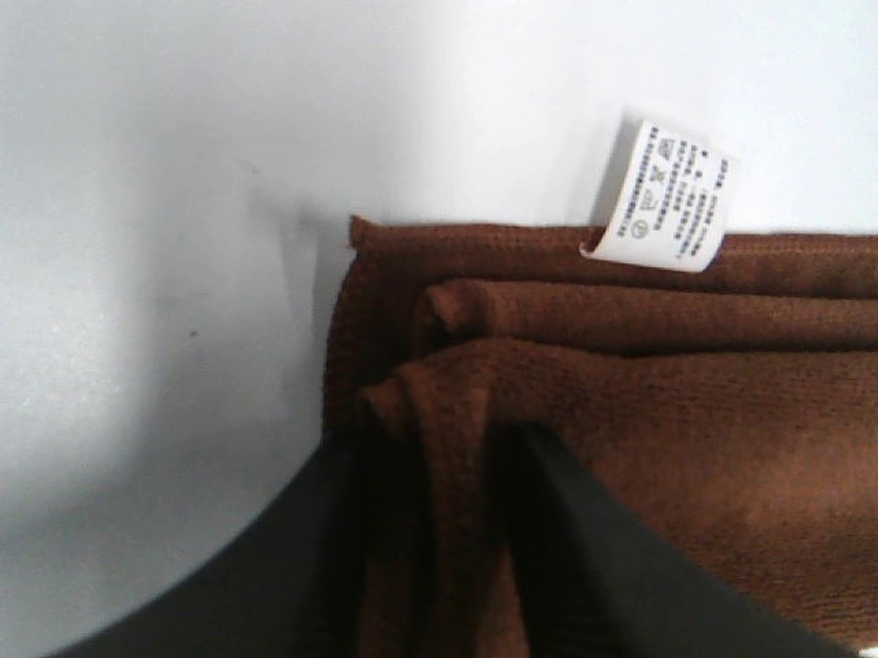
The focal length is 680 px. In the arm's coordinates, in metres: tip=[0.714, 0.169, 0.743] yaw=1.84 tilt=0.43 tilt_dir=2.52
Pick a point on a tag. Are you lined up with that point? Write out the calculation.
Tag: at (666, 195)
Spot straight below the gripper: (436, 476)
Gap right in the image ≈ 0.049 m
Gap up in the image ≈ 0.052 m
Image right, in the arm's axes = (cos(yaw), sin(yaw)) = (cos(1.84), sin(1.84)) = (-0.266, 0.964)
Image up, in the arm's axes = (-sin(yaw), cos(yaw)) = (-0.964, -0.266)
Move = gap right · image right + gap up · image up = 0.049 · (-0.266, 0.964) + 0.052 · (-0.964, -0.266) = (-0.063, 0.033) m
New position = tip + move = (0.714, 0.169) + (-0.063, 0.033) = (0.651, 0.202) m
Distance to move = √((-0.063)² + 0.033²) = 0.071 m
Lined up (within 0.02 m)? 0.071 ≥ 0.02, so no
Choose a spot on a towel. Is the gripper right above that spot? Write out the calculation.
Towel: at (685, 411)
Spot straight below the gripper: (436, 476)
Gap right in the image ≈ 0.045 m
Gap up in the image ≈ 0.012 m
Image right, in the arm's axes = (cos(yaw), sin(yaw)) = (cos(1.84), sin(1.84)) = (-0.266, 0.964)
Image up, in the arm's axes = (-sin(yaw), cos(yaw)) = (-0.964, -0.266)
Move = gap right · image right + gap up · image up = 0.045 · (-0.266, 0.964) + 0.012 · (-0.964, -0.266) = (-0.024, 0.040) m
New position = tip + move = (0.714, 0.169) + (-0.024, 0.040) = (0.690, 0.209) m
Distance to move = √((-0.024)² + 0.040²) = 0.047 m
Lined up (within 0.02 m)? 0.047 ≥ 0.02, so no
